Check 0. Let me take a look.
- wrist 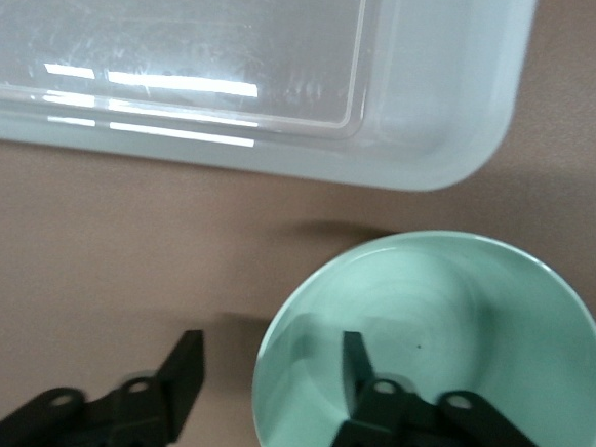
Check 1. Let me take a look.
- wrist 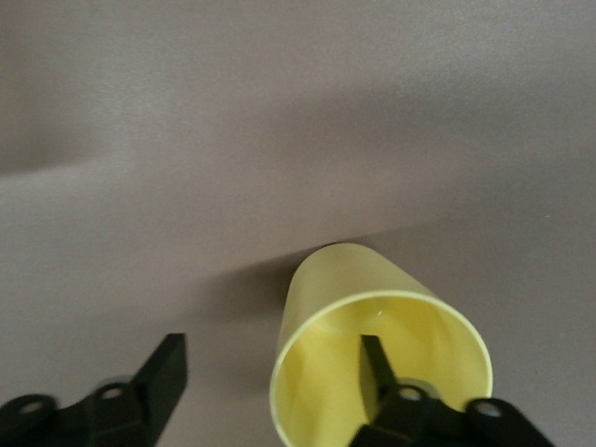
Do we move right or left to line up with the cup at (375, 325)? right
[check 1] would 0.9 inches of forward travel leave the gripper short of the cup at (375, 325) yes
